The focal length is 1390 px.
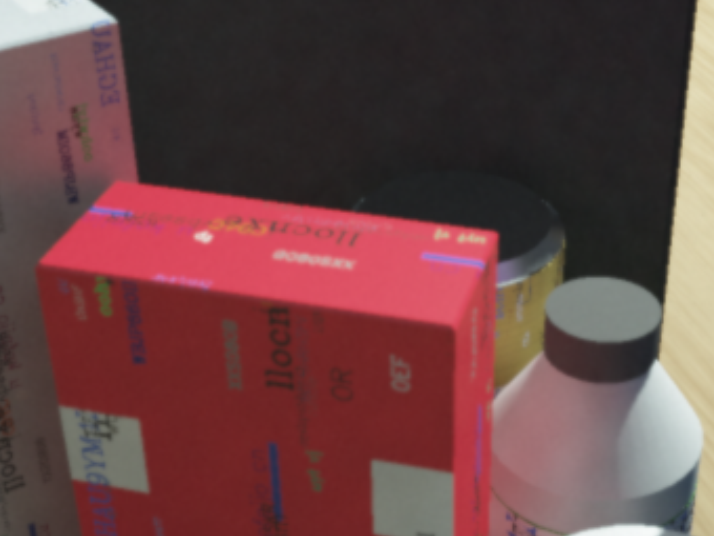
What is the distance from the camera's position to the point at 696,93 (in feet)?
2.50

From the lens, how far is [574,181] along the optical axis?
437 mm

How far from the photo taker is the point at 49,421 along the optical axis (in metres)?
0.34

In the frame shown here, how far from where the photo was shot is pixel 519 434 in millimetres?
362

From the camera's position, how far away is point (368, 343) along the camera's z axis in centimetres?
27.1

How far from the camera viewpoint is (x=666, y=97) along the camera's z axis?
419 millimetres
